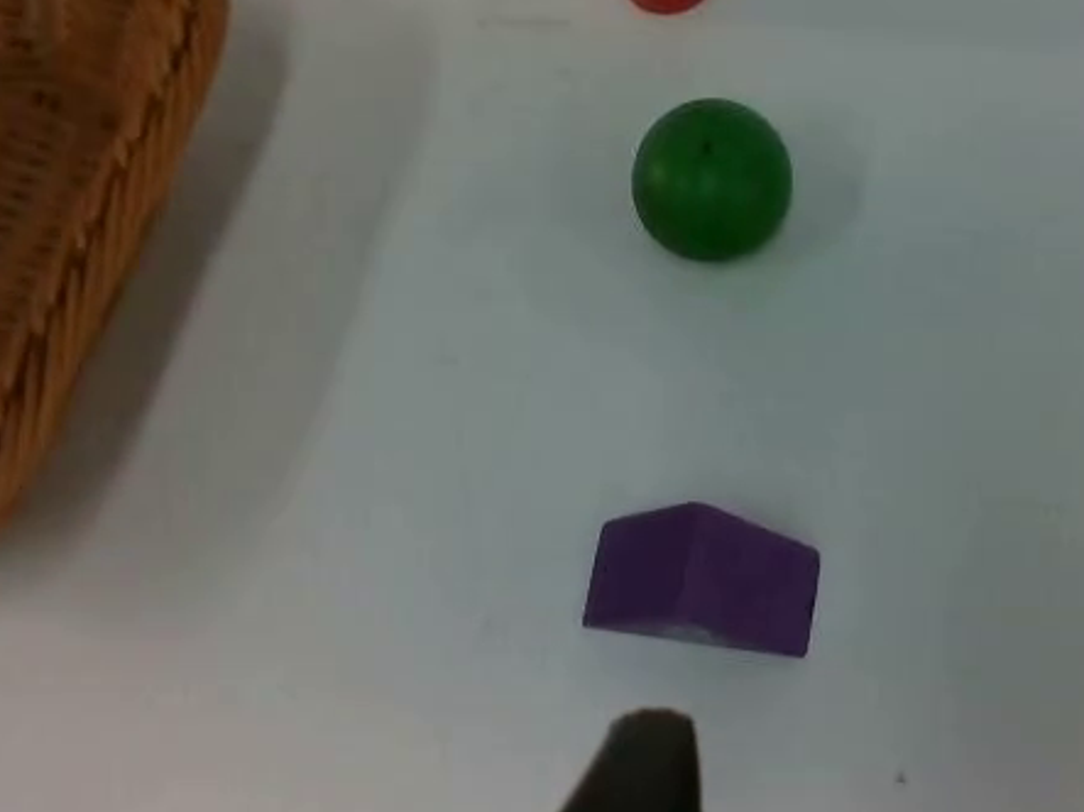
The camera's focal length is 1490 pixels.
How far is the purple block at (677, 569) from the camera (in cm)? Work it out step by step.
Physical span ≈ 5.7 cm
Endpoints: (596, 558), (814, 589)
Span in pixels = √((814 − 596)² + (589 − 558)²) = 220 px
Depth = focal length × physical span / span in pixels = 1490 × 5.7 / 220 = 38.6 cm
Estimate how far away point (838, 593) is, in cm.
38.5
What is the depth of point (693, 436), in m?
0.405
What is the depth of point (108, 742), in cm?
38.2
